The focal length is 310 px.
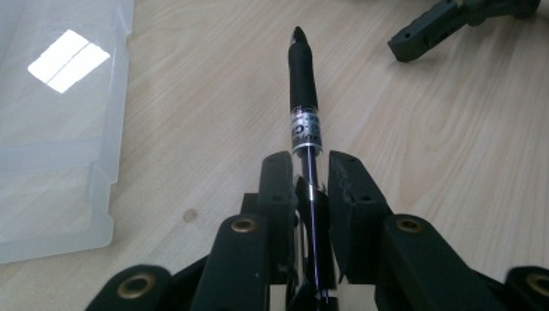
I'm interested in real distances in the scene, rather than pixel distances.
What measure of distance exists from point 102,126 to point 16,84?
0.06 meters

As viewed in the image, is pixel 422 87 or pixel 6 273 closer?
pixel 6 273

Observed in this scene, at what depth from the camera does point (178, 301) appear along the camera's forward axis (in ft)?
0.20

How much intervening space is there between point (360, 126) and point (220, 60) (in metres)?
0.09

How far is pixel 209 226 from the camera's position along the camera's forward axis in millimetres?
133

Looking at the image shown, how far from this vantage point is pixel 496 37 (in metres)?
0.22

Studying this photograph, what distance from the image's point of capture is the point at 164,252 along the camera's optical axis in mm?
125

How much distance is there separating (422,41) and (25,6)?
252 millimetres

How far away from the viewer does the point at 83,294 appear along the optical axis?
0.378 ft

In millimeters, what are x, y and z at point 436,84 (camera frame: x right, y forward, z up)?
(102, 189, 45)

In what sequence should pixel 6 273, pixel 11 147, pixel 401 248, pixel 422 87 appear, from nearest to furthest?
1. pixel 401 248
2. pixel 6 273
3. pixel 11 147
4. pixel 422 87

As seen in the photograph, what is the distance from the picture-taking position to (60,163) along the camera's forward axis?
143mm

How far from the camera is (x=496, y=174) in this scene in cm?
15.6

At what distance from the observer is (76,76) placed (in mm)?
173

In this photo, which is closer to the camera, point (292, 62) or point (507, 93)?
point (292, 62)

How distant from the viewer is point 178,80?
0.18 m

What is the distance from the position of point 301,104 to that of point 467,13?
127 millimetres

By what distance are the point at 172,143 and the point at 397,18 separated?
185mm

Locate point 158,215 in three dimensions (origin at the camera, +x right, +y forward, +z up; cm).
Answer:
(-5.1, 13.4, -2.6)

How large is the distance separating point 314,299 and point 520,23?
10.87 inches

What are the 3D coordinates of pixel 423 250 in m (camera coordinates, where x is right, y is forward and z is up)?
(0.030, 0.061, -0.019)

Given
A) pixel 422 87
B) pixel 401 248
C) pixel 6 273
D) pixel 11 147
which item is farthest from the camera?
pixel 422 87
